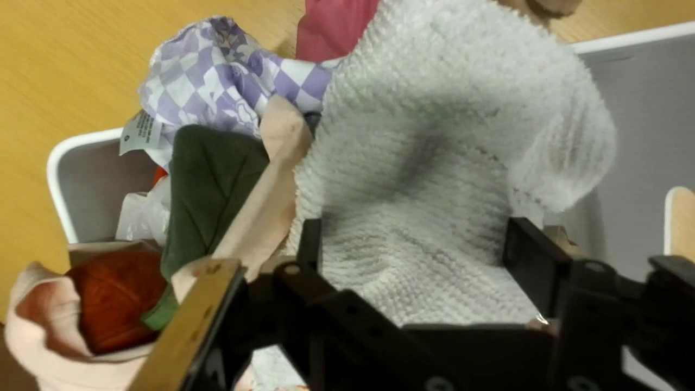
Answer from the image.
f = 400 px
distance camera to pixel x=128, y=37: 36.6 centimeters
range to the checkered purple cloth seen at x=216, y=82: 20.2 centimeters
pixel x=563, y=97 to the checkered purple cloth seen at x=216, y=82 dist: 15.8 centimeters
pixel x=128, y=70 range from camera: 37.3 centimeters
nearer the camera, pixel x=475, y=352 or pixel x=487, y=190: pixel x=475, y=352
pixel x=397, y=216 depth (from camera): 16.1 centimeters
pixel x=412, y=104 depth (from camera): 14.9 centimeters
